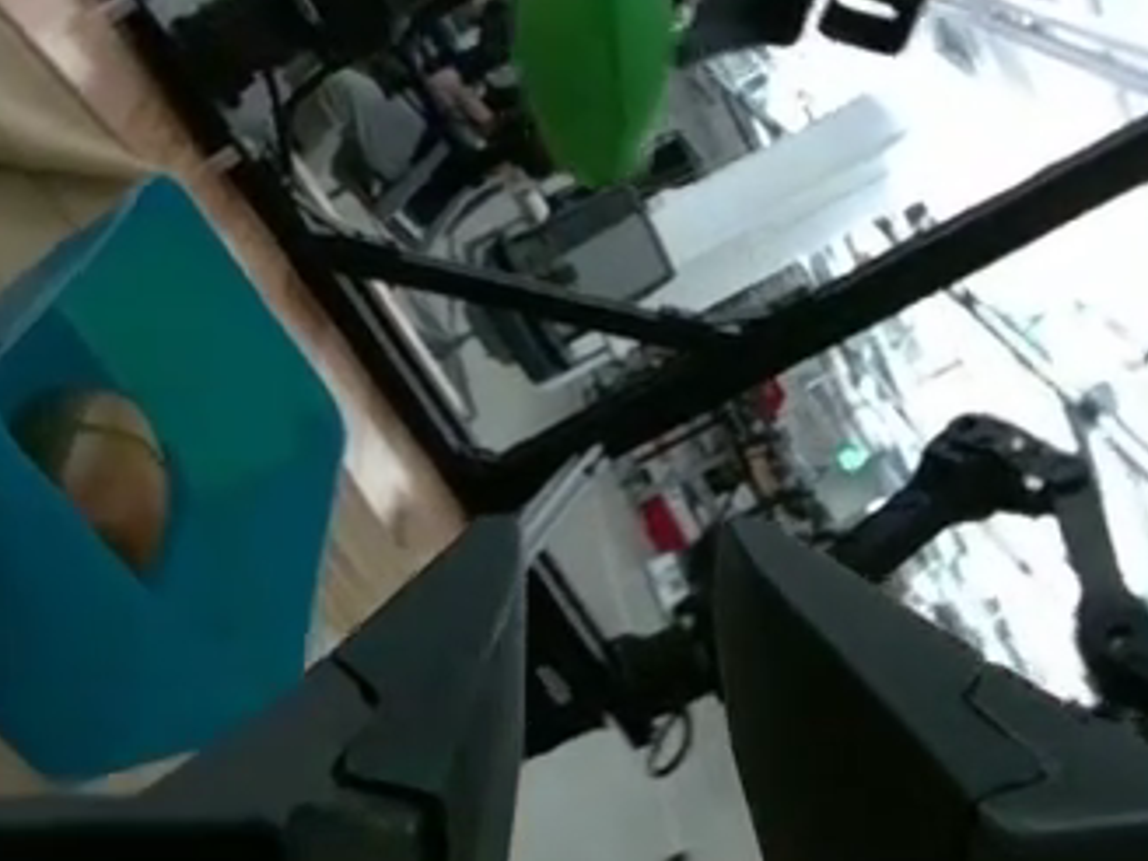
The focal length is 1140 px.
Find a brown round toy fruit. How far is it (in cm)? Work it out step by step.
Pixel: (82, 425)
Edge pixels: (52, 396), (167, 528)
Apparent size = sqrt((167 - 52)^2 + (528 - 396)^2) = 175 px
Actual size: about 5.3 cm
Depth = focal length * actual size / apparent size = 1140 * 5.3 / 175 = 34.5 cm
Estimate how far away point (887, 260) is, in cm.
76.5
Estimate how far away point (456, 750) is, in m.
0.064
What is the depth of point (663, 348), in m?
0.799
